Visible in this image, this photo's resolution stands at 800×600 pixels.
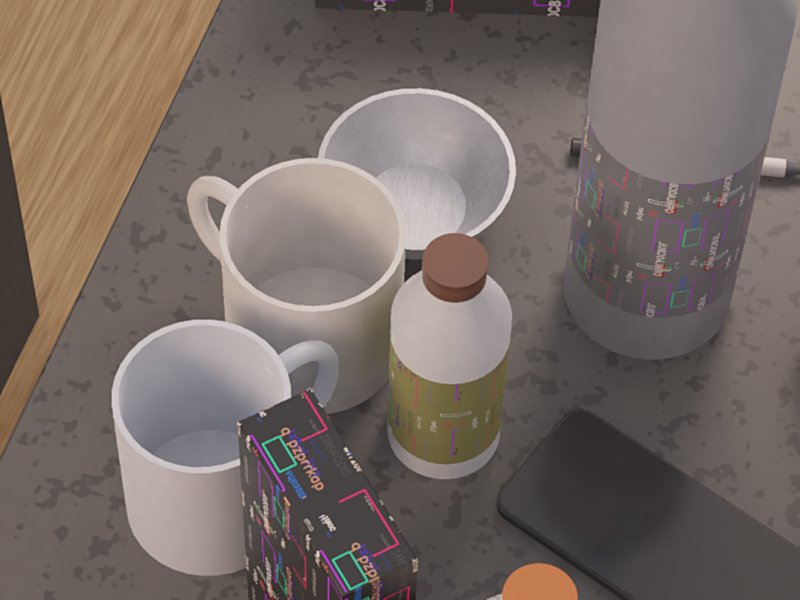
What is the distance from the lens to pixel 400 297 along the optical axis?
1.228 metres

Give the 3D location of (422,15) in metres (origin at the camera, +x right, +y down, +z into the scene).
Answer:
(0.013, -0.160, 1.468)

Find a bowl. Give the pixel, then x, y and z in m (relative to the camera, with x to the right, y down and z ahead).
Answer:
[428, 160], at (0.015, -0.075, 1.406)

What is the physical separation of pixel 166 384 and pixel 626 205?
23.8 cm

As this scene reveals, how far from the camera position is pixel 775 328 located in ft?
4.458

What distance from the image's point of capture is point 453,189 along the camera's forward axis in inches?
55.03

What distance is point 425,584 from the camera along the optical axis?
4.179 ft

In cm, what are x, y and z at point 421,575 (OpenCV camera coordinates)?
(1.0, 13.4, 127.6)

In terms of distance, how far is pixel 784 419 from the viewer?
1329mm

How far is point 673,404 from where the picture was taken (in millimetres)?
1332

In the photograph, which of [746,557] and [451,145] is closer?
[746,557]

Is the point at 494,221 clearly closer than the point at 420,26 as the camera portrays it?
Yes

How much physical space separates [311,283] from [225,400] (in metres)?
0.103

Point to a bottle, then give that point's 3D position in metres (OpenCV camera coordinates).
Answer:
[448, 361], at (0.023, 0.029, 1.215)

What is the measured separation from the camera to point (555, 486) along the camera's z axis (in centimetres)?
129.6

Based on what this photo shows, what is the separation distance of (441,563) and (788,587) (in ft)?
0.554

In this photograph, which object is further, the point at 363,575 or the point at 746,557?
the point at 746,557

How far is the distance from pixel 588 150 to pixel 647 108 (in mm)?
75

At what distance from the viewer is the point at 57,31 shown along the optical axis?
253.2 cm
